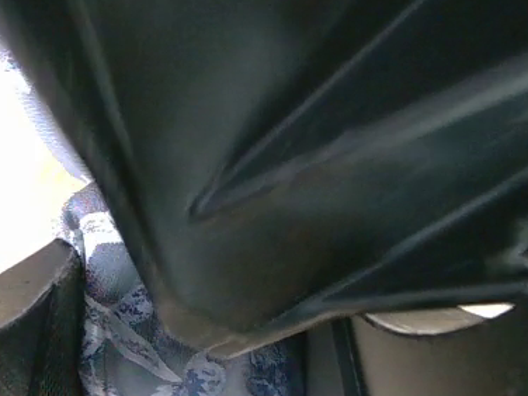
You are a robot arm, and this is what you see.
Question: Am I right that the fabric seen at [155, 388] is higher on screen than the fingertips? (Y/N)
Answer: N.

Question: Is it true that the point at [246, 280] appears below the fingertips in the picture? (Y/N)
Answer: Y.

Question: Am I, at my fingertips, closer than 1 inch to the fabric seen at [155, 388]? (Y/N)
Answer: N.

